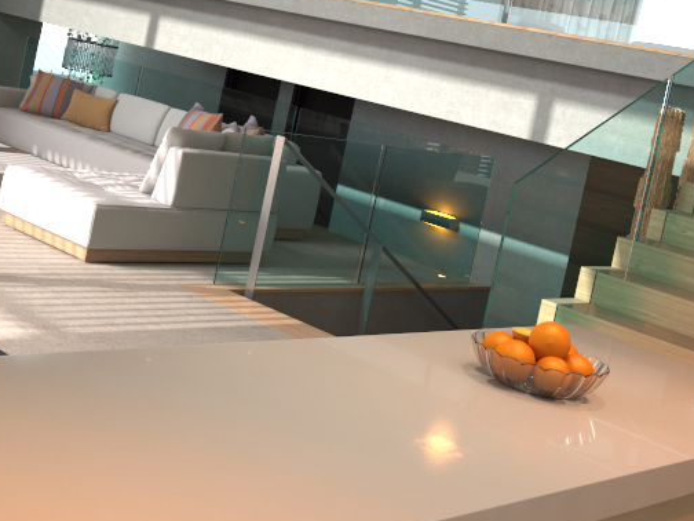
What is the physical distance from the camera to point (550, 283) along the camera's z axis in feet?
20.4

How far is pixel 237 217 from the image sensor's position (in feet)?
24.6

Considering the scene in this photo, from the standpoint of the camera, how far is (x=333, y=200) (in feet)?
26.6

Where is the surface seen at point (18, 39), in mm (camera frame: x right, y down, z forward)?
(-3742, -2497, 13497)

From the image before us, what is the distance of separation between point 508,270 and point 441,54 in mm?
3618

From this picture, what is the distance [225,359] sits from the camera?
2525 mm

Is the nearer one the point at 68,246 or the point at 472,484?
the point at 472,484

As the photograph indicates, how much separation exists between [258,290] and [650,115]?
2.61 meters

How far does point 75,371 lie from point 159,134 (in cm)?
846

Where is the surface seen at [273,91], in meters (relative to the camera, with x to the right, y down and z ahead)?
(-0.78, -1.78, 12.79)

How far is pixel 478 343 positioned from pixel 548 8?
607 cm

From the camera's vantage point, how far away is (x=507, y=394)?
275cm

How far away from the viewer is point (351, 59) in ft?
31.9

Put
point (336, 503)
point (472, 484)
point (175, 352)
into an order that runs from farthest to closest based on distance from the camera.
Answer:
point (175, 352)
point (472, 484)
point (336, 503)

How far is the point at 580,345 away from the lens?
136 inches

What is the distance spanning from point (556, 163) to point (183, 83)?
648 cm

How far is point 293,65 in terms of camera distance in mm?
10141

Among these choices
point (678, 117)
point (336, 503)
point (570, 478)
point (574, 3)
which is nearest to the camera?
point (336, 503)

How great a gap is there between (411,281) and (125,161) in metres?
2.58

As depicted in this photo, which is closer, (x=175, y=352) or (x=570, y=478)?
(x=570, y=478)

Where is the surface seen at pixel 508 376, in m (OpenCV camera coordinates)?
(0.35, 0.25, 2.77)

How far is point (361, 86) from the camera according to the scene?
31.7 feet
